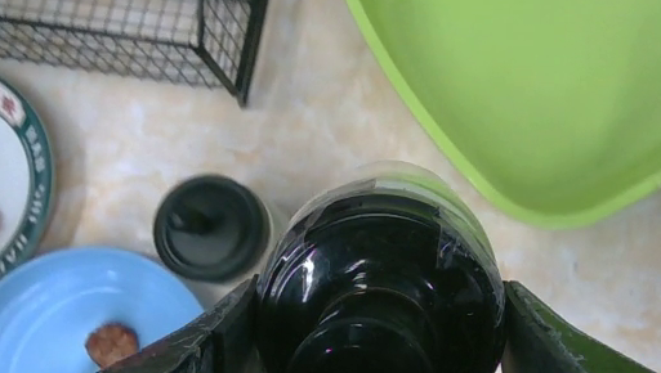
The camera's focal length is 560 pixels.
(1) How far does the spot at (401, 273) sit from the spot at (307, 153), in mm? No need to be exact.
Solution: 327 millimetres
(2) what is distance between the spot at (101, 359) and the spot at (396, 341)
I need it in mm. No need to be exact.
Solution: 372 millimetres
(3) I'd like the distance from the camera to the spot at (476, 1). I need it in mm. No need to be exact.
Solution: 442 millimetres
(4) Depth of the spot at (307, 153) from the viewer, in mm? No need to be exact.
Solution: 439 millimetres
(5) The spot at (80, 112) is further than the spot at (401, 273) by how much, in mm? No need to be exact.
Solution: 354 millimetres
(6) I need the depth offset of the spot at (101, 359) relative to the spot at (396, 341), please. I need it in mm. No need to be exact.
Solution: 315 millimetres
